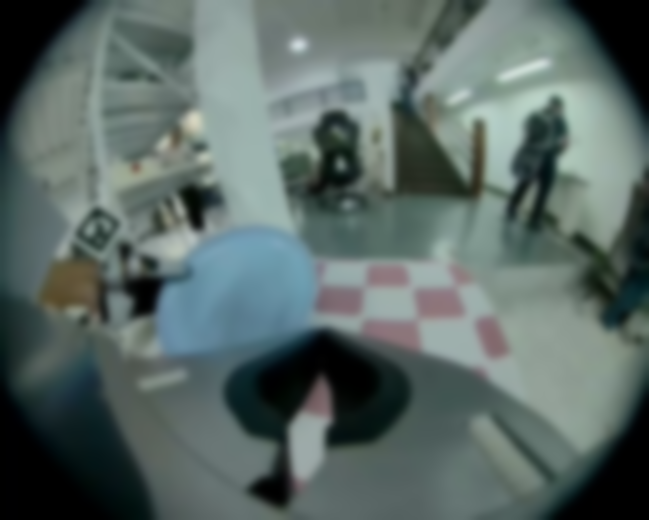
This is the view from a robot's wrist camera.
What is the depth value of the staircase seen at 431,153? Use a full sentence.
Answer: Along the camera's viewing axis, the staircase seen at 431,153 is 2.37 metres out.
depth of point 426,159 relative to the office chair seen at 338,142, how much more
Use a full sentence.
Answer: Measured from the camera, point 426,159 sits behind the office chair seen at 338,142 by 0.83 metres.
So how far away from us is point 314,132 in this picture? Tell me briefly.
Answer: Point 314,132 sits 1.45 metres from the camera.
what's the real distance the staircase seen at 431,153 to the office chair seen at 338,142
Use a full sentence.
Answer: As the crow flies, the staircase seen at 431,153 to the office chair seen at 338,142 is 2.27 metres.
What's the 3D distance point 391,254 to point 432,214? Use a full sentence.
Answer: Taking depth into account, point 391,254 and point 432,214 are 0.94 metres apart.
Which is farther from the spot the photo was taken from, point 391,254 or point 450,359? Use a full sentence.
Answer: Out of point 391,254 and point 450,359, the one further from the camera is point 391,254.
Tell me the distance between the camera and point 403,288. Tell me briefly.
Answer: From the lens, point 403,288 is about 0.25 metres away.
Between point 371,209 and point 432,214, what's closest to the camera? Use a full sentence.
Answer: When point 371,209 and point 432,214 are compared by distance to the camera, the closer is point 432,214.
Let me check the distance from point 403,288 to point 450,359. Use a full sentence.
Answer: The actual distance between point 403,288 and point 450,359 is close to 0.14 metres.
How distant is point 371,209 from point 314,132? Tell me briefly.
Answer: The distance separating point 314,132 and point 371,209 is roughly 1.13 metres.
